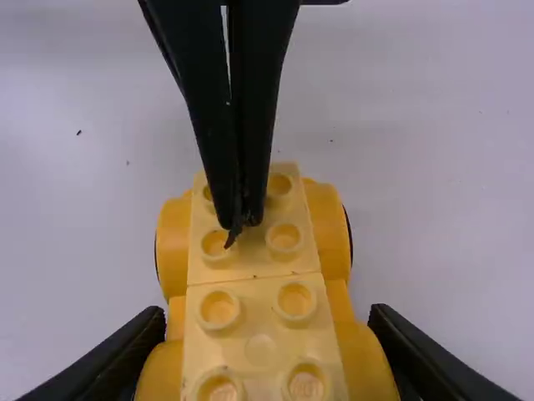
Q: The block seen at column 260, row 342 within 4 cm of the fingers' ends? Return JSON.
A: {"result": true}
